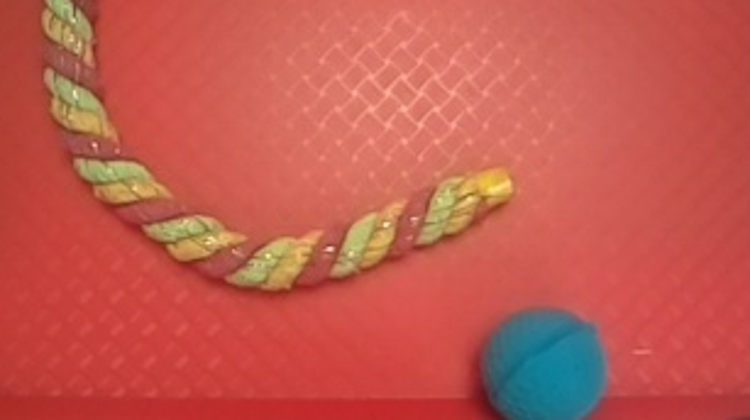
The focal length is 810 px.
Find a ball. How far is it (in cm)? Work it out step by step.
Position in the image: (543, 367)
Endpoints: (480, 369), (607, 369)
Size in pixels = 607 - 480 = 127 px
Real size ≈ 3.9 cm
Distance from the camera = focal length × real size / size in pixels = 810 × 3.9 / 127 = 24.9 cm
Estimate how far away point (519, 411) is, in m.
0.248
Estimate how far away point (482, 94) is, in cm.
28.9
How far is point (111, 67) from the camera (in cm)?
28.5
